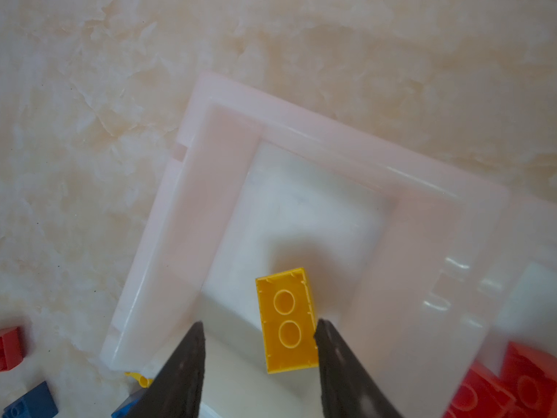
Q1. quick depth q: does the blue brick at (32, 409) need to go farther from the cam or closer to the cam to get to the yellow brick at (287, 309)?
A1. closer

Q2. In the frame, is the yellow brick at (287, 309) to the right or to the left of the blue brick at (32, 409)?
A2. right

Q3. Toward the blue brick at (32, 409), does the yellow brick at (287, 309) need to move up or down in the image?
A3. down

Q4. In terms of width, is the yellow brick at (287, 309) smaller than 6 centimeters? True or false?
A4. true

